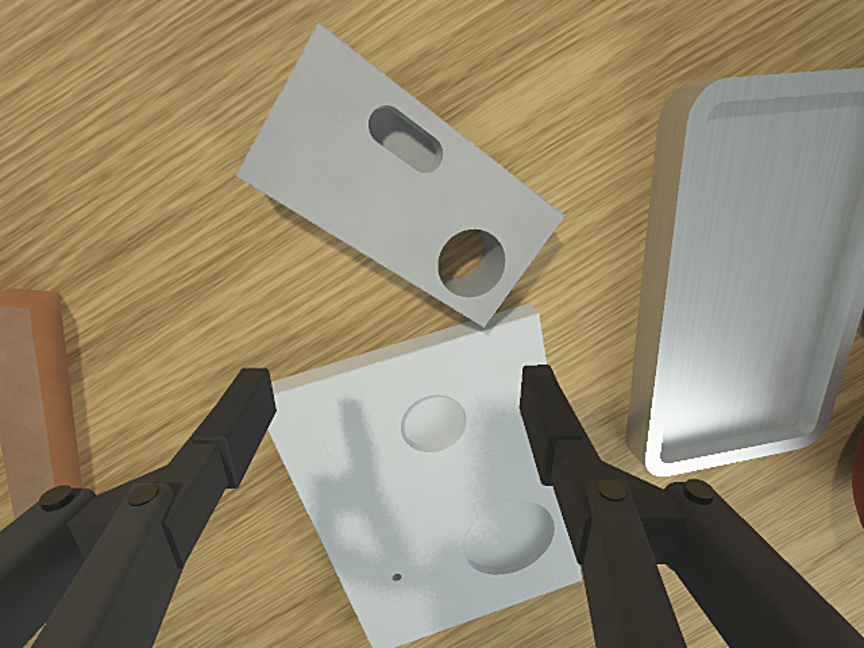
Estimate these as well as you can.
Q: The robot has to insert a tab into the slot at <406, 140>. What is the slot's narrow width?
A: approximately 12 mm
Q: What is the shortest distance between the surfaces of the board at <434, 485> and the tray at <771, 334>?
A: approximately 42 mm
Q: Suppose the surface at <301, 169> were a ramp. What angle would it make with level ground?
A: approximately 0 degrees
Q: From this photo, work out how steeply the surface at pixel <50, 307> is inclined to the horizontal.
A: approximately 90 degrees
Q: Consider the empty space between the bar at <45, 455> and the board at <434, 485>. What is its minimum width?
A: approximately 73 mm
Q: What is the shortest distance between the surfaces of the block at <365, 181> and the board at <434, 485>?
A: approximately 8 mm
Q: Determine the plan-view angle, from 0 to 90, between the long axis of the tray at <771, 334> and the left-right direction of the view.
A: approximately 85 degrees
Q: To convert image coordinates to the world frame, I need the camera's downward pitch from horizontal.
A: approximately 66 degrees
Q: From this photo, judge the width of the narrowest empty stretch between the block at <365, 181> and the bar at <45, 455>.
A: approximately 87 mm
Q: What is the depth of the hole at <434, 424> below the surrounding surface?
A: approximately 6 mm
